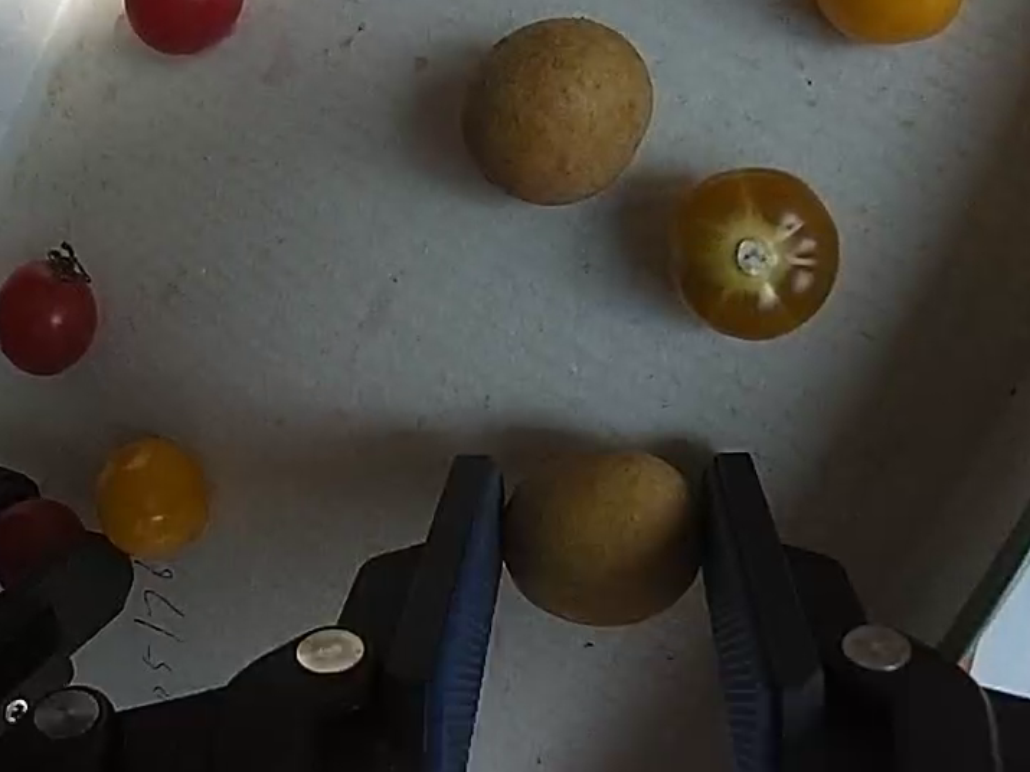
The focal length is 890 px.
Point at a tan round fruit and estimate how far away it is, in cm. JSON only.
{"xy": [558, 105], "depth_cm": 11.5}
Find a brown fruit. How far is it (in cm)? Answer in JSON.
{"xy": [598, 540], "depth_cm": 10.8}
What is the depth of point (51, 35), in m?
0.170
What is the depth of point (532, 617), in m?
0.133
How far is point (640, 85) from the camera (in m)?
0.119
